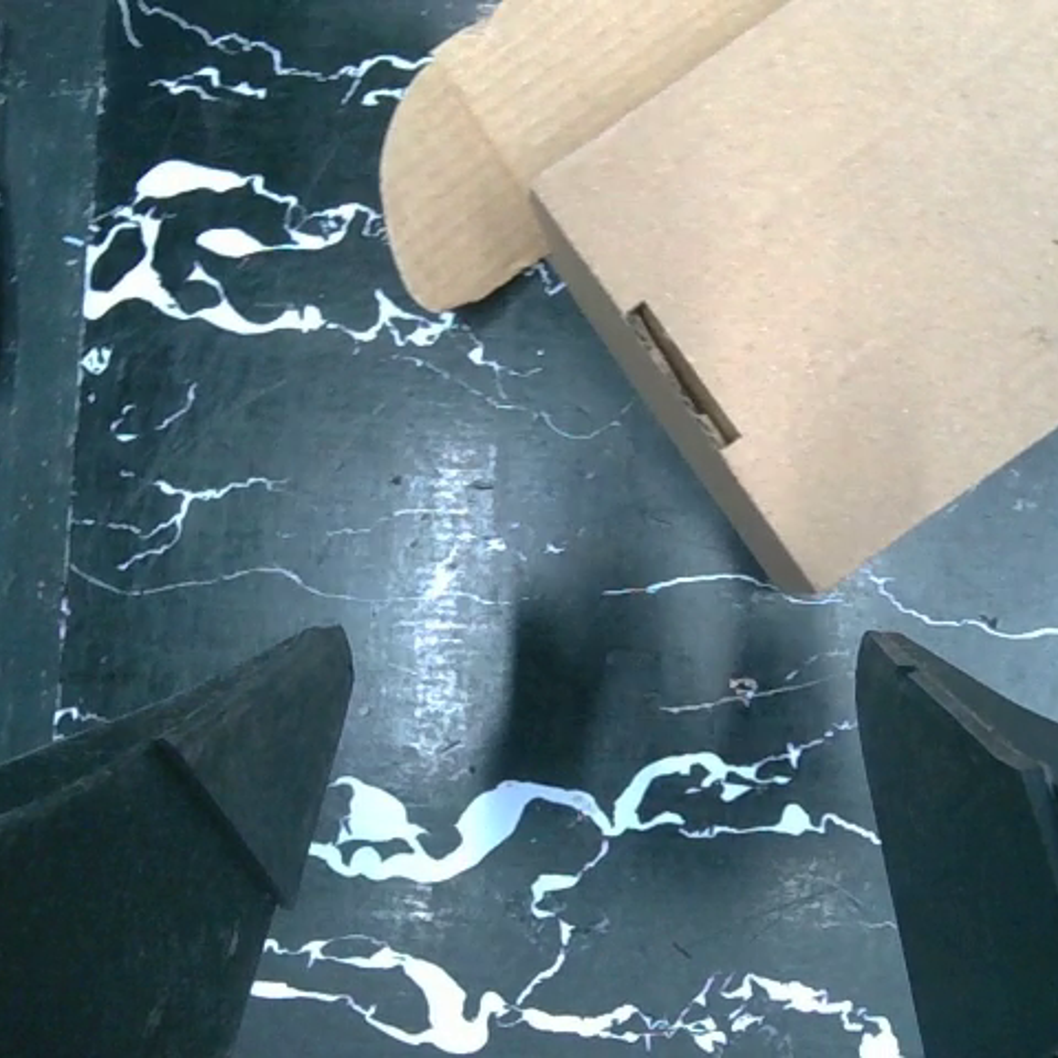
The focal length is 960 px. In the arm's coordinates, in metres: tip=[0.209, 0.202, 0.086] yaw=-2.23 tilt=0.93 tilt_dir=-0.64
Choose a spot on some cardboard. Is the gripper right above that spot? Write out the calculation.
Cardboard: at (933, 208)
Spot straight below the gripper: (614, 633)
Offset right in the image ≈ 0.060 m
Offset up in the image ≈ 0.077 m
Image right, in the arm's axes = (cos(yaw), sin(yaw)) = (cos(-2.23), sin(-2.23)) = (-0.612, -0.790)
Image up, in the arm's axes = (-sin(yaw), cos(yaw)) = (0.790, -0.612)
Move = offset right × image right + offset up × image up = 0.060 × (-0.612, -0.790) + 0.077 × (0.790, -0.612) = (0.024, -0.095) m
Goal = tip + move = (0.209, 0.202) + (0.024, -0.095) = (0.233, 0.107) m
Length of the move = √(0.024² + (-0.095)²) = 0.098 m
Lined up (within 0.02 m)? 0.098 ≥ 0.02, so no
